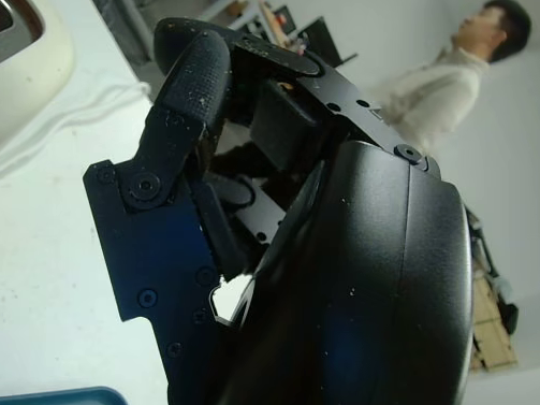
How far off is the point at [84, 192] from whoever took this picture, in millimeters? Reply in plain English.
Relative to the camera, the point at [84, 192] sits at a depth of 324 millimeters.
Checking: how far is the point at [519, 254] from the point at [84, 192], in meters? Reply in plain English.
Straight-line distance, the point at [519, 254] to the point at [84, 192]: 4.240 meters.
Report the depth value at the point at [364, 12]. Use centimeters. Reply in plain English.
The point at [364, 12] lies at roughly 329.5 centimeters from the camera.
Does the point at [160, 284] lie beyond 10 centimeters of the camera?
no
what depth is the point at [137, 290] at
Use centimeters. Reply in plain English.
Along the camera's viewing axis, the point at [137, 290] is 6.9 centimeters out.
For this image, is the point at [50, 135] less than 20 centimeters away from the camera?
no
